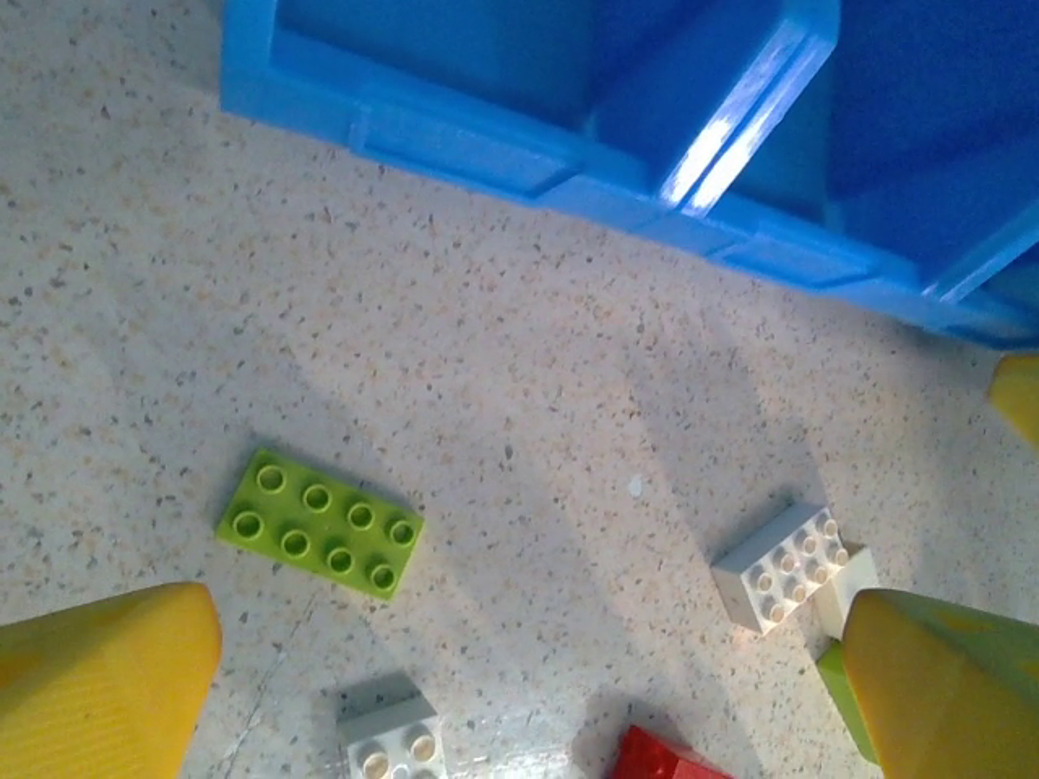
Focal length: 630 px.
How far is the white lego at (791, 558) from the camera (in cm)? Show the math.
Actual size ≈ 6.7 cm
Endpoints: (727, 608), (837, 524)
Size in pixels = √((837 - 727)² + (608 - 524)²) = 138 px
Depth = focal length × actual size / size in pixels = 630 × 6.7 / 138 = 30.6 cm
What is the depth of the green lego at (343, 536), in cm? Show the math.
Actual size ≈ 6.2 cm
Endpoints: (236, 491), (406, 563)
Size in pixels = √((406 - 236)² + (563 - 491)²) = 185 px
Depth = focal length × actual size / size in pixels = 630 × 6.2 / 185 = 21.1 cm
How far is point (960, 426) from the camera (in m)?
0.384
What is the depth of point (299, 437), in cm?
22.1
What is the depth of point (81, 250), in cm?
19.7
